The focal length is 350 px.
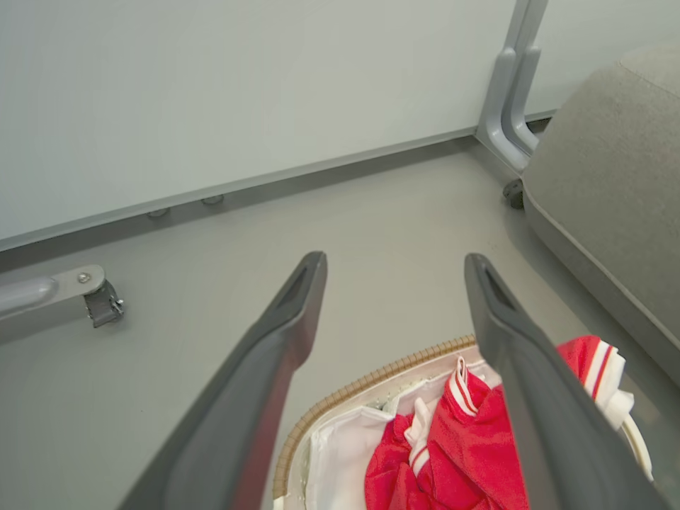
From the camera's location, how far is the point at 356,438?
0.353 meters

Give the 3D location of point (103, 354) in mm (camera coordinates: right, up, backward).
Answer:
(-322, -136, -507)

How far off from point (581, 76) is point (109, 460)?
107.9 cm

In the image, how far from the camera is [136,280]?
580 mm

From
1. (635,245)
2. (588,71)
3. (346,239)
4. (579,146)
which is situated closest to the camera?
(635,245)

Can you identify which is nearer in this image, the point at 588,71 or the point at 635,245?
the point at 635,245

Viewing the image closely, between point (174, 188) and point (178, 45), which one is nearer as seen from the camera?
point (178, 45)

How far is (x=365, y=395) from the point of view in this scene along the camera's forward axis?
329 mm

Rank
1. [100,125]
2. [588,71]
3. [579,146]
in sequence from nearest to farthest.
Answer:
[579,146] < [100,125] < [588,71]

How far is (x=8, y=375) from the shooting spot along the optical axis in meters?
0.495

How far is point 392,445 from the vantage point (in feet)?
1.168

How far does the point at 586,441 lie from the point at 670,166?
42.3 cm

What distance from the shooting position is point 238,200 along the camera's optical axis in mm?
683

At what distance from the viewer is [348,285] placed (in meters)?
0.558

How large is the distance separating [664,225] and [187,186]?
0.650 m

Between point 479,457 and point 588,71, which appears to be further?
point 588,71

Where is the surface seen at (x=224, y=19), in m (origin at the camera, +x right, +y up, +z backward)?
(-0.140, 0.287, -0.423)

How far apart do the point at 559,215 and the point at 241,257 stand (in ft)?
1.654

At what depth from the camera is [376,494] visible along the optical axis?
321 millimetres

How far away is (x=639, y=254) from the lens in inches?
14.41

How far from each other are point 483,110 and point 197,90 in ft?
1.732

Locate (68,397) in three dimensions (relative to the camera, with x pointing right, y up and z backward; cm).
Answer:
(-34.6, -18.3, -47.4)

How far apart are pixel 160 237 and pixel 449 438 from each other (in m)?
0.559
